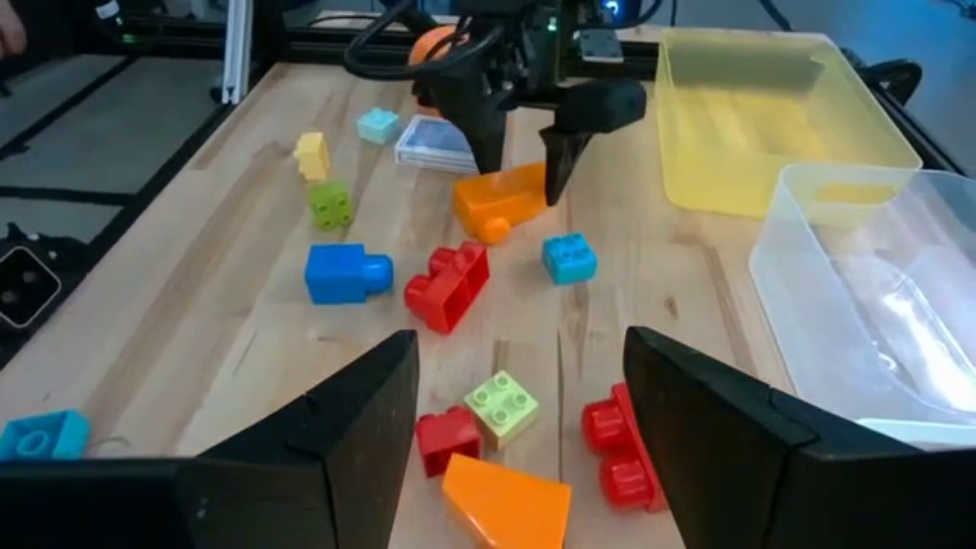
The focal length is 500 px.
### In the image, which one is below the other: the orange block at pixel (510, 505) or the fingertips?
the orange block at pixel (510, 505)

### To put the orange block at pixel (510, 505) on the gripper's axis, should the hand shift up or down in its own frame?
down

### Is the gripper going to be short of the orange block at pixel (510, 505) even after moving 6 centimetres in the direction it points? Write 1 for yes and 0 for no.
1

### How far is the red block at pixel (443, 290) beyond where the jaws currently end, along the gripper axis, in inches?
8.3 inches

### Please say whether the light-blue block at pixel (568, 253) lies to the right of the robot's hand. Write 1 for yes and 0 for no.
1

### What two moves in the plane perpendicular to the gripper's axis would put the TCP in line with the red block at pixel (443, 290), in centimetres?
3.9 centimetres to the left, 7.2 centimetres down

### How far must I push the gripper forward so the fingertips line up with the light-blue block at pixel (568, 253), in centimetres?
25.8 centimetres

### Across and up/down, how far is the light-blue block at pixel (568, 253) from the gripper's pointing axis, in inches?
2.0 inches to the right, 2.4 inches down

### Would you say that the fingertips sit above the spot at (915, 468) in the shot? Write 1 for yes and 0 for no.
1

